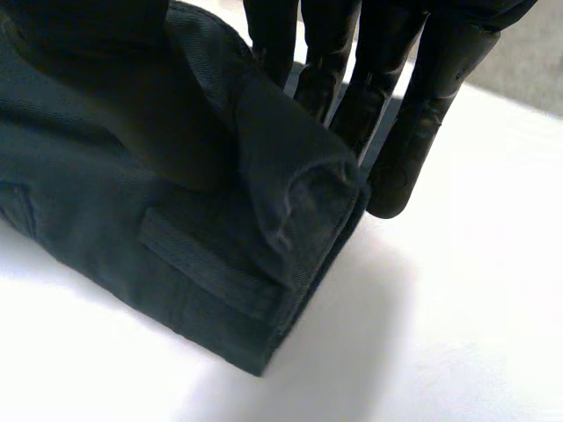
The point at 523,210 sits 27.5 cm from the camera.
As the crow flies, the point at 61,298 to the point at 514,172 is 37.5 cm.
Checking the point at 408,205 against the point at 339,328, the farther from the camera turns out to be the point at 408,205.
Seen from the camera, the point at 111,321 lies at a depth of 14.1 cm.
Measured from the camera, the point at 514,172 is 33.0 cm away.
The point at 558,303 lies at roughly 19.9 cm from the camera.
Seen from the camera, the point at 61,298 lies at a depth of 14.6 cm.
